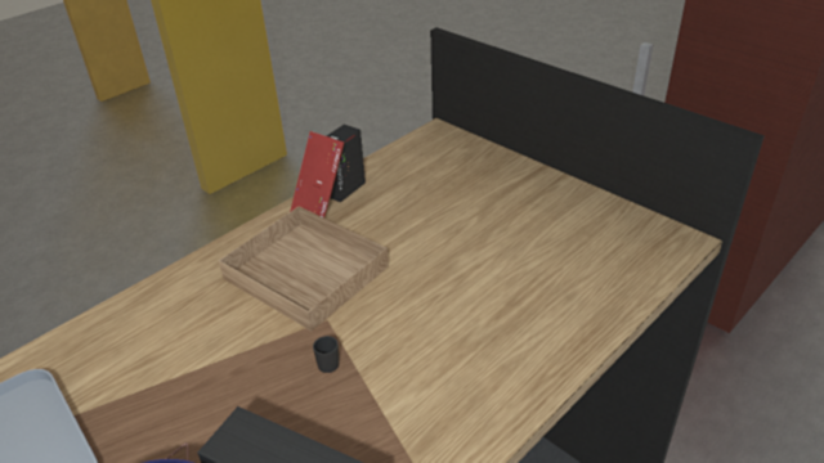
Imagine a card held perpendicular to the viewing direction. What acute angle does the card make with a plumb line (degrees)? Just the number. 38
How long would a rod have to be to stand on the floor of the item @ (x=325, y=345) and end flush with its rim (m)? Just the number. 0.036
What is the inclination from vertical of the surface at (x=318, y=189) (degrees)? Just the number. 32
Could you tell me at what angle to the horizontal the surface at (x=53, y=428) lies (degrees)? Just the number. 0
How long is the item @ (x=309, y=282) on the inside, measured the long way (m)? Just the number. 0.209
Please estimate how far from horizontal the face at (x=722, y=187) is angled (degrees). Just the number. 90
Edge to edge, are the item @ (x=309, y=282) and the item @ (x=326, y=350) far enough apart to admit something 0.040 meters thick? Yes.
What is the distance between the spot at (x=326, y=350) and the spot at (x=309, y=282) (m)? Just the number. 0.176
